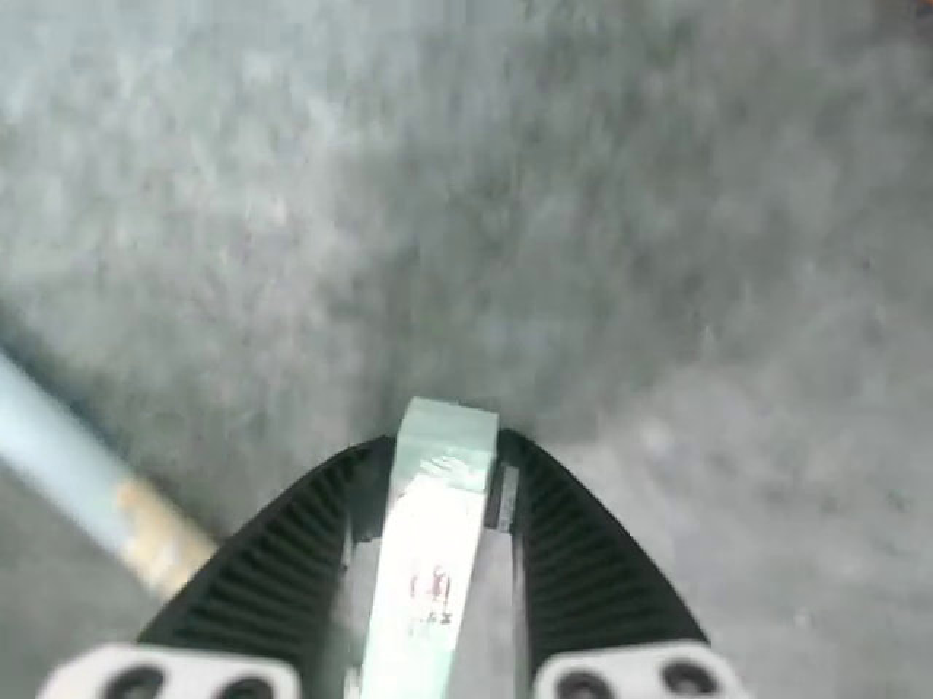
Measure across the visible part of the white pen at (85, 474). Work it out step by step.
Real size ≈ 1.4 cm
Opposite edges: (56, 507), (108, 449)
Size in pixels = √((108 − 56)² + (507 − 449)²) = 78 px
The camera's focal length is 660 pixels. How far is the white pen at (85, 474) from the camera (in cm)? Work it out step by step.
Distance from the camera = focal length × real size ÷ size in pixels = 660 × 1.4 ÷ 78 = 11.8 cm
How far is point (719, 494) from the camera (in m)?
0.130
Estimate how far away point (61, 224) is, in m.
0.110
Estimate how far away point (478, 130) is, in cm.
10.3
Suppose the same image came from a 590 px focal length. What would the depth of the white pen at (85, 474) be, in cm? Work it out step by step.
Distance from the camera = focal length × real size ÷ size in pixels = 590 × 1.4 ÷ 78 = 10.6 cm
